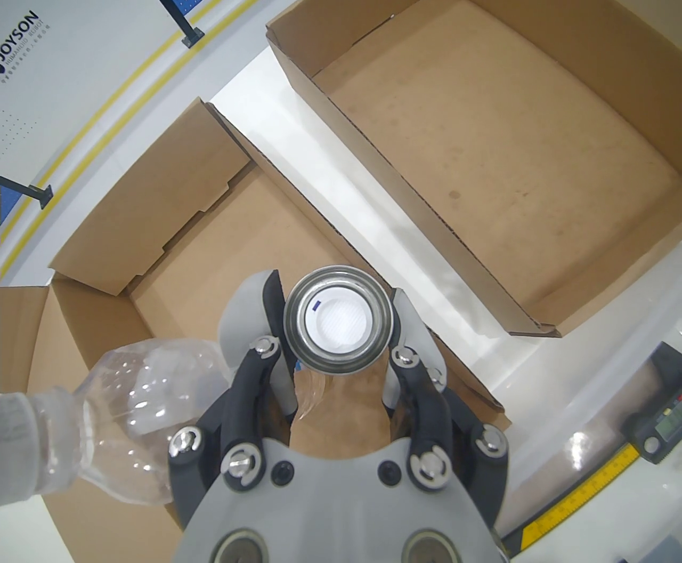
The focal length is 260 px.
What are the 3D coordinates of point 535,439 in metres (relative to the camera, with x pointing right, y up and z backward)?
(0.086, -0.063, -0.104)

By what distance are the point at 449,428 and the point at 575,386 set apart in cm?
18.6

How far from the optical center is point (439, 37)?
236 millimetres

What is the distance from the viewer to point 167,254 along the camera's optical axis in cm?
26.9

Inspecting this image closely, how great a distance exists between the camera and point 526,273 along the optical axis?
0.20m

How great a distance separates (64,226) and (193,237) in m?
2.14

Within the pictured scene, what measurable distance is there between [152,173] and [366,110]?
0.674 feet

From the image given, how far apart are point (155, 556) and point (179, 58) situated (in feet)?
7.78

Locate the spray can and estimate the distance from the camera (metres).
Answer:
(342, 320), 0.098 metres

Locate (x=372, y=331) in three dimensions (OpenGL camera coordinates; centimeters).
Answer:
(1.4, -1.5, -9.8)

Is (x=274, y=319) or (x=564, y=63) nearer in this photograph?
(x=274, y=319)

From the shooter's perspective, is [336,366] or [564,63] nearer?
[336,366]

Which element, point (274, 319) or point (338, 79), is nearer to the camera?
point (274, 319)

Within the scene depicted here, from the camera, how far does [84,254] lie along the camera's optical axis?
0.22 meters

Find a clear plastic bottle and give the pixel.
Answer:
(132, 410)

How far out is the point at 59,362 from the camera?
0.717 feet

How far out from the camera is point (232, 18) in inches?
58.80

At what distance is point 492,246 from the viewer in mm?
204

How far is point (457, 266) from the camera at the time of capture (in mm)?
195
